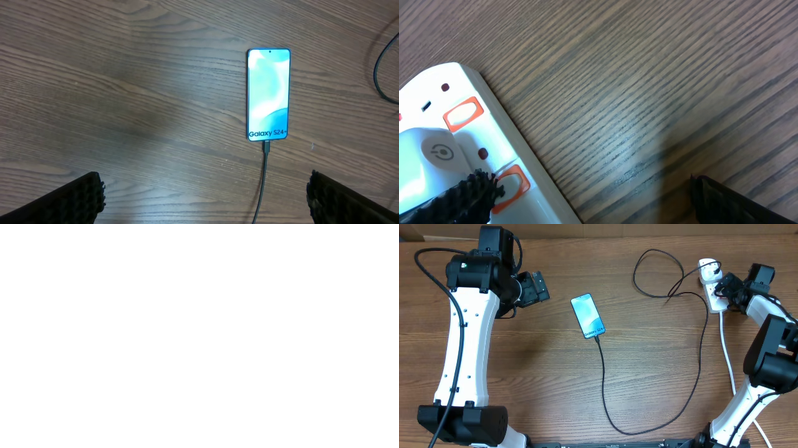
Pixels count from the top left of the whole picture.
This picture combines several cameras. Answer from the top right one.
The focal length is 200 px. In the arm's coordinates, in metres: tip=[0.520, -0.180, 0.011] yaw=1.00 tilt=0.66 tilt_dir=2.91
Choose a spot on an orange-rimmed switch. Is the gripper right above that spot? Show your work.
Orange-rimmed switch: at (506, 183)
Where the gripper would land: (605, 179)
Offset right in the picture ≈ -0.050 m
Offset up in the picture ≈ -0.001 m
Picture right, in the arm's axes = (cos(yaw), sin(yaw)) = (cos(1.00), sin(1.00)) = (0.540, 0.841)
Picture up, in the arm's axes = (-sin(yaw), cos(yaw)) = (-0.841, 0.540)
Move = offset right × picture right + offset up × picture up = -0.050 × (0.540, 0.841) + (-0.001) × (-0.841, 0.540) = (-0.026, -0.043) m
Target = tip + move = (0.520, -0.180) + (-0.026, -0.043) = (0.494, -0.223) m
Length of the move = √((-0.026)² + (-0.043)²) = 0.050 m
Lined up (within 0.02 m)? 0.050 ≥ 0.02, so no
